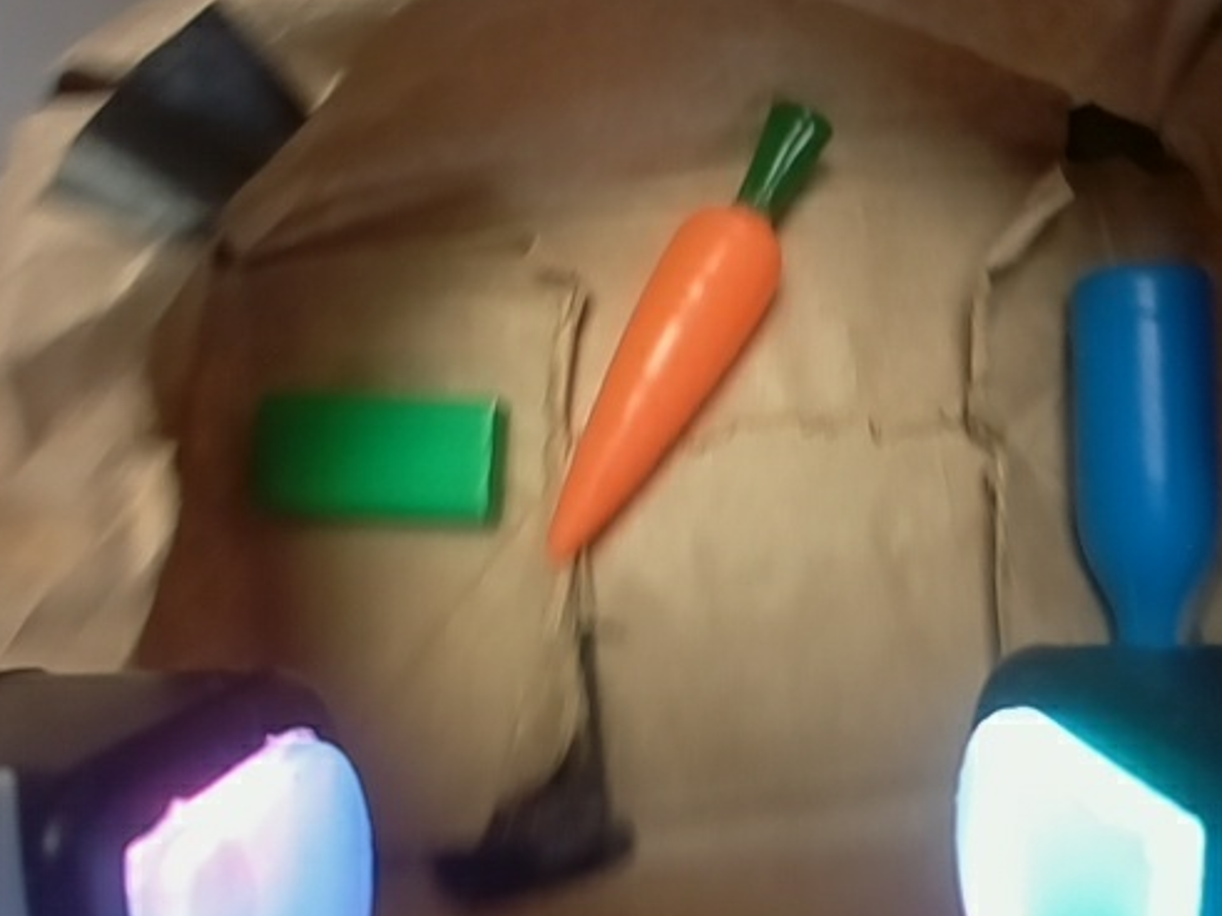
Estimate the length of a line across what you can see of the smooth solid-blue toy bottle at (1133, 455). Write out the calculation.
Real span: about 3.4 cm
Opposite edges: (1068, 455), (1218, 455)
Span in the image = 1218 - 1068 = 150 px
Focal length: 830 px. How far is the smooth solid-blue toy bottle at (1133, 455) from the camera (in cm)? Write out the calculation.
Distance from the camera = focal length * real span / span in the image = 830 * 3.4 / 150 = 18.8 cm
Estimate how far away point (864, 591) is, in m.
0.207
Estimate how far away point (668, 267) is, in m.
0.200
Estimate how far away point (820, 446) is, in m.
0.212
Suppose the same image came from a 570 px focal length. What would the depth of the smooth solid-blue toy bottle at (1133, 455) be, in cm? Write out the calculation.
Distance from the camera = focal length * real span / span in the image = 570 * 3.4 / 150 = 12.9 cm
